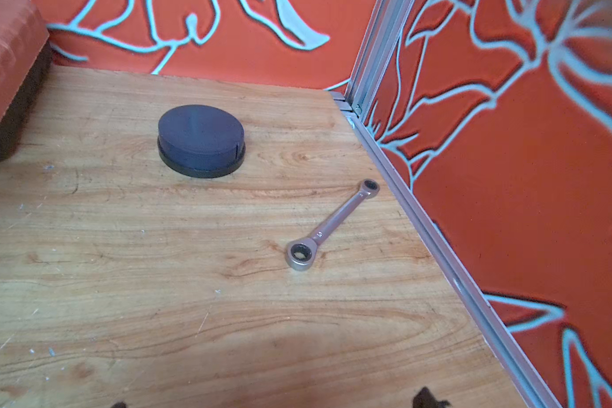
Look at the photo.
the dark round disc at <202, 134> width estimate: 77 millimeters
the dark round disc at <202, 134> z distance from camera: 274 millimeters
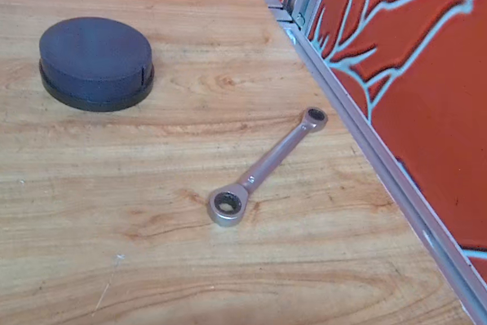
the dark round disc at <97, 69> z distance from camera: 262 millimeters
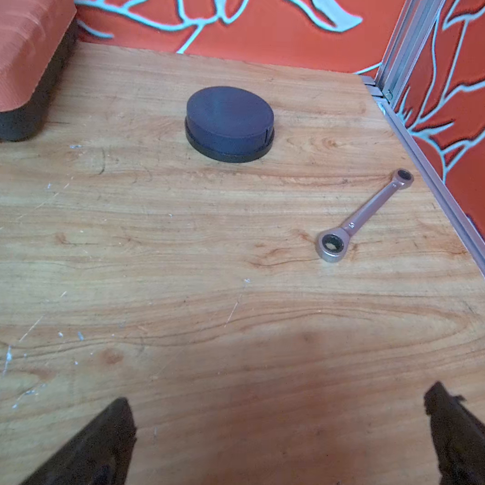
the dark round disc at <228, 122> z distance from camera: 272 millimeters
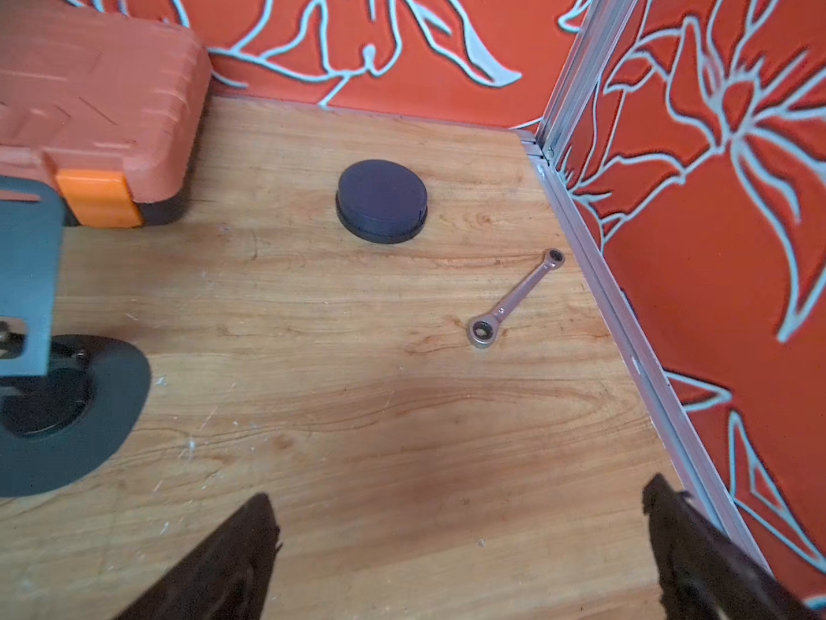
the dark round disc at <383, 192> z distance from camera: 346 millimeters
